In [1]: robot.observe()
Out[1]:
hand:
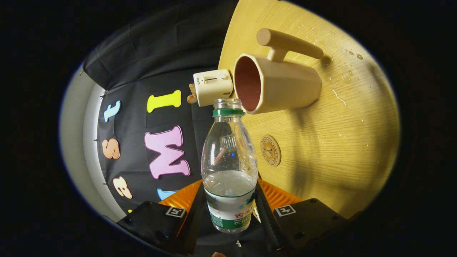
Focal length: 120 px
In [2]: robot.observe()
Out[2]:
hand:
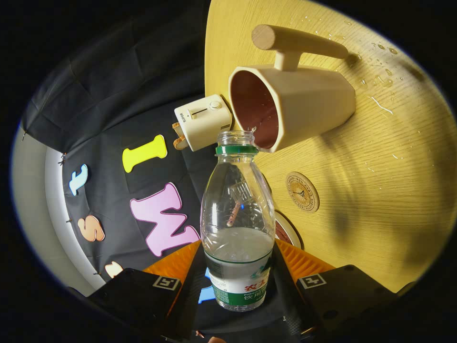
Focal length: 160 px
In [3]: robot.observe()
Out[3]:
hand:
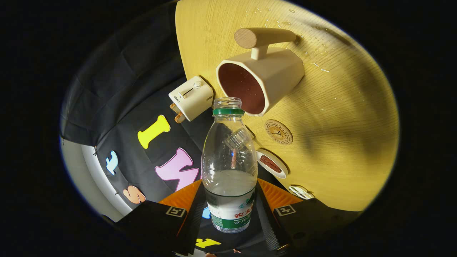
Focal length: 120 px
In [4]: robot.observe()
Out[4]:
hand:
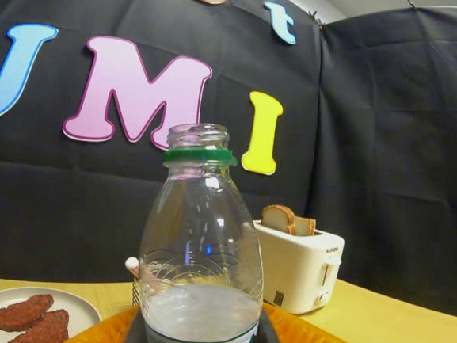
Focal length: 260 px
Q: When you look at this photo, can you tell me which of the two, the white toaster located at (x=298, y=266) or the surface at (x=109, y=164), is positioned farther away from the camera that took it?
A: the surface at (x=109, y=164)
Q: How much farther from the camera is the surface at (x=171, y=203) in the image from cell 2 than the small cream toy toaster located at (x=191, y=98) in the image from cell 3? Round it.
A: 11 inches
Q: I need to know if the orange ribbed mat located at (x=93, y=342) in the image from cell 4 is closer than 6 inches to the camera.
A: yes
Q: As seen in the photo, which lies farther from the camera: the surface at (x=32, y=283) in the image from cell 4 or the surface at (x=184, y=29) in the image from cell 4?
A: the surface at (x=184, y=29) in the image from cell 4
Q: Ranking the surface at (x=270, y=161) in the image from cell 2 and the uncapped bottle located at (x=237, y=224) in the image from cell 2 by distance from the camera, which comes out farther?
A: the surface at (x=270, y=161) in the image from cell 2
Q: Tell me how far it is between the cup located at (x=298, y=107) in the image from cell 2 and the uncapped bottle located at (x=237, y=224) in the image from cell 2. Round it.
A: 4 inches
